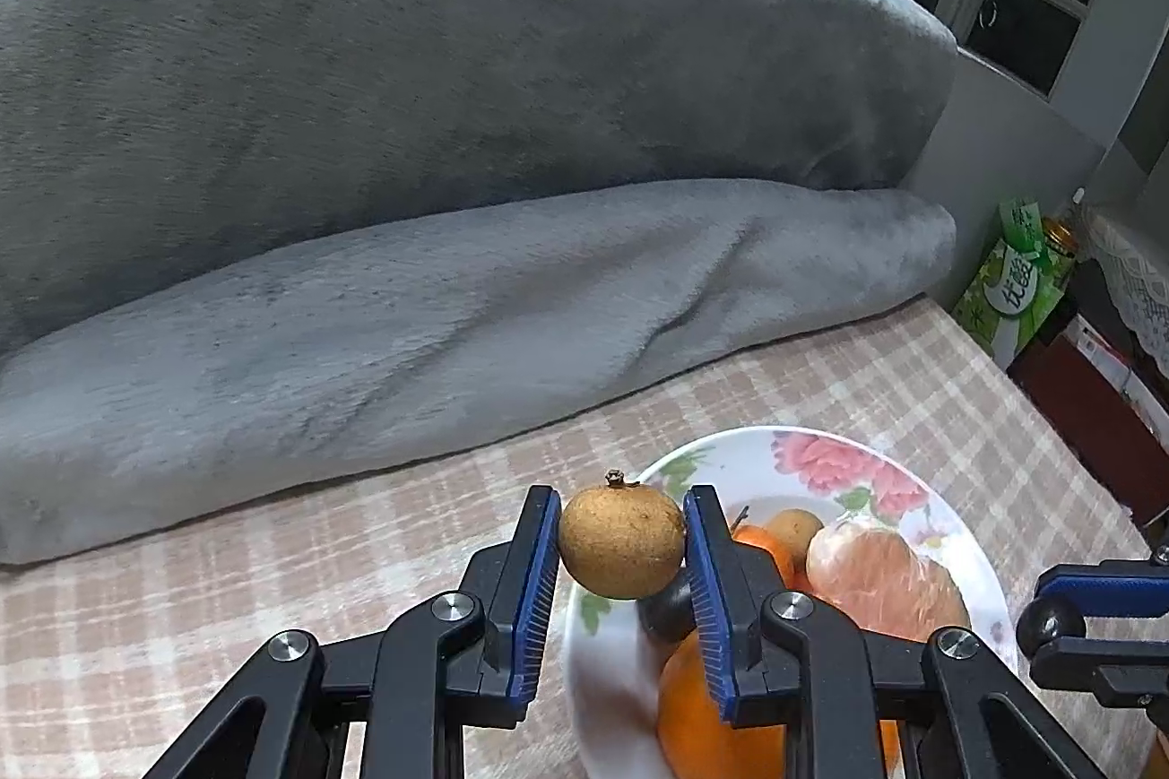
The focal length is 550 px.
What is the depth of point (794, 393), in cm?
27.9
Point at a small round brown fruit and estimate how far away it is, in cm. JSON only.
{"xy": [620, 534], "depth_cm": 10.5}
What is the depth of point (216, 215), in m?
0.146
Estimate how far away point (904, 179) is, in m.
0.368
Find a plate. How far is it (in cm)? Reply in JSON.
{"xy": [769, 470], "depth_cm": 20.6}
